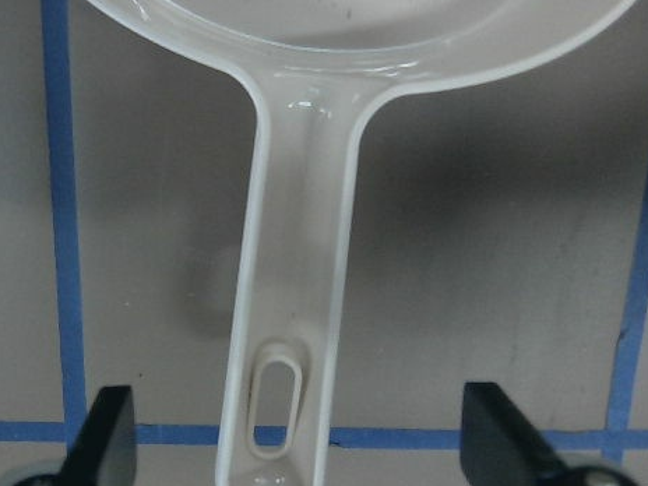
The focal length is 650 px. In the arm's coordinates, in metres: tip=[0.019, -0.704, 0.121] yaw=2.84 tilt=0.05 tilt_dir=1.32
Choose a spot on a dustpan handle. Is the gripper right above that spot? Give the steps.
Dustpan handle: at (282, 330)
Where the gripper would land: (292, 339)
Gap right in the picture ≈ -0.003 m
Gap up in the picture ≈ 0.003 m
Picture right, in the arm's axes = (cos(yaw), sin(yaw)) = (cos(2.84), sin(2.84)) = (-0.955, 0.297)
Picture up, in the arm's axes = (-sin(yaw), cos(yaw)) = (-0.297, -0.955)
Move = gap right × picture right + gap up × picture up = -0.003 × (-0.955, 0.297) + 0.003 × (-0.297, -0.955) = (0.002, -0.004) m
New position = tip + move = (0.019, -0.704) + (0.002, -0.004) = (0.021, -0.708) m
Length of the move = √(0.002² + (-0.004)²) = 0.004 m
Lined up (within 0.02 m)? 0.004 < 0.02, so yes
